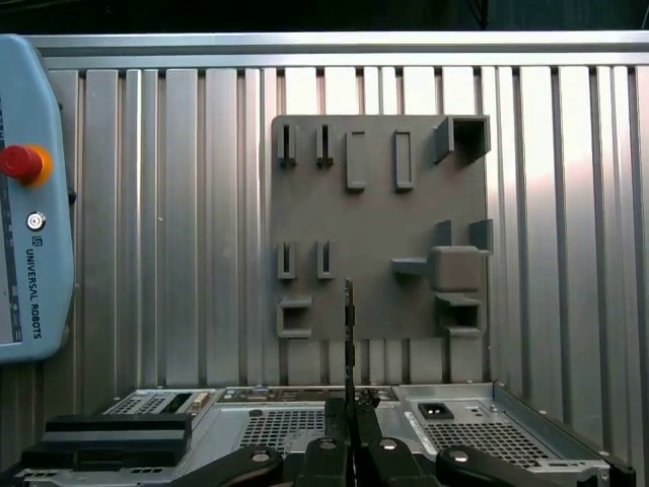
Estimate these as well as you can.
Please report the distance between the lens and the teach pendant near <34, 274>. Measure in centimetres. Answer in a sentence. Measured from the camera, the teach pendant near <34, 274> is 34.9 cm away.
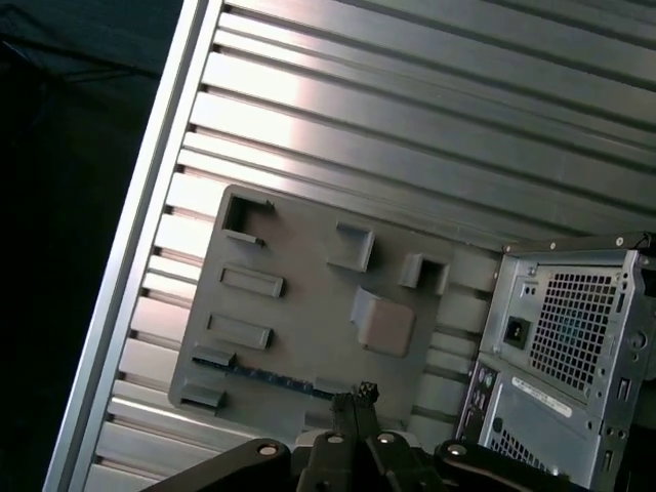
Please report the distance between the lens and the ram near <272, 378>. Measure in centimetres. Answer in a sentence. Measured from the camera, the ram near <272, 378> is 35.5 cm away.
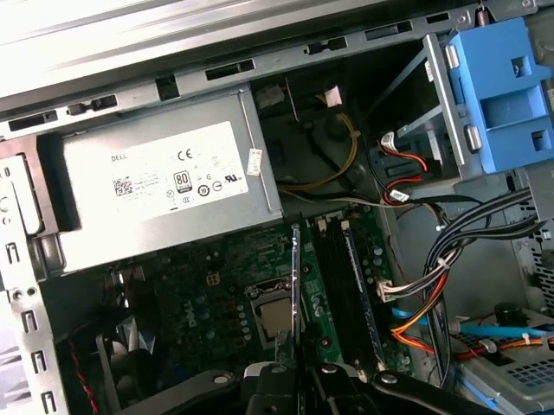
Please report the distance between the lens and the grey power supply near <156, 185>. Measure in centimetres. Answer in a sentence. Measured from the camera, the grey power supply near <156, 185> is 19.8 cm away.
